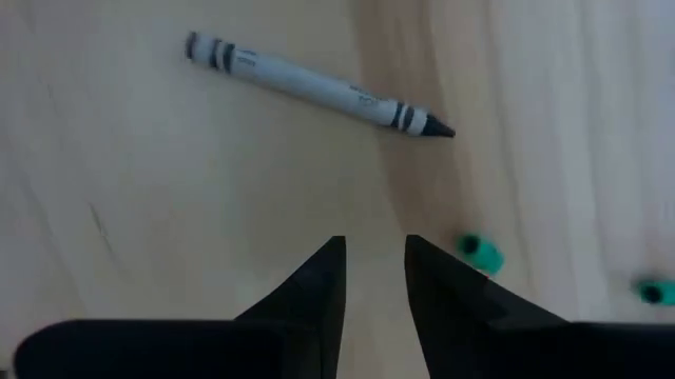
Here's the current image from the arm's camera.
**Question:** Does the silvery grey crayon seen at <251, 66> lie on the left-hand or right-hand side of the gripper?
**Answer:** left

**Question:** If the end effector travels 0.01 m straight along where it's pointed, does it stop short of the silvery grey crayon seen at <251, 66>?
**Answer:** yes

